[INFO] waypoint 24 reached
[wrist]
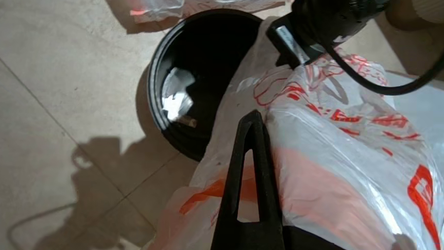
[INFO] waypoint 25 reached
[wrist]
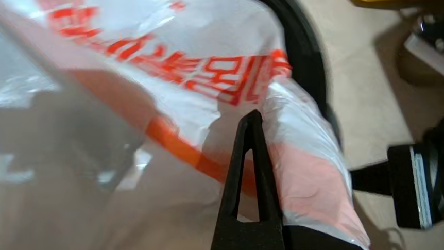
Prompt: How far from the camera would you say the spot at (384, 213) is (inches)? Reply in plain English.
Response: From the viewpoint of this photo, the spot at (384, 213) is 28.6 inches away.

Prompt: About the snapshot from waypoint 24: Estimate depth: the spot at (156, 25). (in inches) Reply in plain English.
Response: Relative to the camera, the spot at (156, 25) sits at a depth of 30.6 inches.

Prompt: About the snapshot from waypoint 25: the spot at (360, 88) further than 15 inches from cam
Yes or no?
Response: Yes

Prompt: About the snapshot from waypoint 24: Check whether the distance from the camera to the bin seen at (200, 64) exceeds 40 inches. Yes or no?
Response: No

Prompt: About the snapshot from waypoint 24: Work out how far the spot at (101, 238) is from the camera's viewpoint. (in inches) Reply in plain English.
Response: The spot at (101, 238) has a depth from the camera of 30.1 inches.

